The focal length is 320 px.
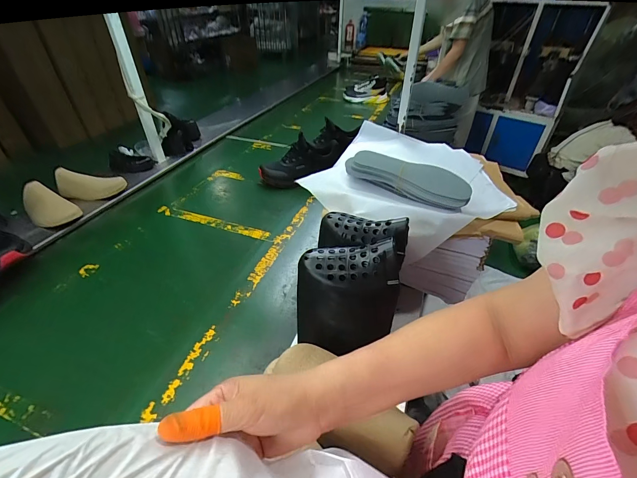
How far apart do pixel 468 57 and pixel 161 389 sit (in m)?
2.56

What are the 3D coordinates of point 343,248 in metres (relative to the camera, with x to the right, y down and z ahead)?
(0.041, 0.015, 0.509)

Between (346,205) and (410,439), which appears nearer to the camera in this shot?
(410,439)

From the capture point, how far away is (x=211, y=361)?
628mm

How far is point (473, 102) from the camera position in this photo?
2265mm

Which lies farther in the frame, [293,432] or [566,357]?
[293,432]

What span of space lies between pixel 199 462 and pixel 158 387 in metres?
0.45

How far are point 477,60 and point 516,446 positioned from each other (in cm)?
271.4

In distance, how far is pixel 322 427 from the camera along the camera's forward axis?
264 millimetres

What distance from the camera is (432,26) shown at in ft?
6.12

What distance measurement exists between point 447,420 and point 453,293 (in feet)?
1.21

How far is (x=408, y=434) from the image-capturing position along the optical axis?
1.198 feet

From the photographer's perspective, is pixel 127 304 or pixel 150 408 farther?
pixel 127 304

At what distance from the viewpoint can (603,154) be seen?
195 mm

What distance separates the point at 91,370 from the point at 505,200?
2.991ft

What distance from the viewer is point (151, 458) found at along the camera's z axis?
20.7 centimetres

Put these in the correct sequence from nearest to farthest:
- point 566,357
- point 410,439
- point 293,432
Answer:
point 566,357 → point 293,432 → point 410,439

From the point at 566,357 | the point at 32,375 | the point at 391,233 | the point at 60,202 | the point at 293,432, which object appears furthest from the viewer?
the point at 60,202

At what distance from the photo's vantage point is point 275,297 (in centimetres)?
76.3

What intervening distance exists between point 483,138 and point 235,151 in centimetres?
206.0

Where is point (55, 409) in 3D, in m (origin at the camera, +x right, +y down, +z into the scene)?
(-0.459, 0.298, 0.551)

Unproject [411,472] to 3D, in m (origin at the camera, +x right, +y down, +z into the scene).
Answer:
(0.121, 0.304, 0.411)

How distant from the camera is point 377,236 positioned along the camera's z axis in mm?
528
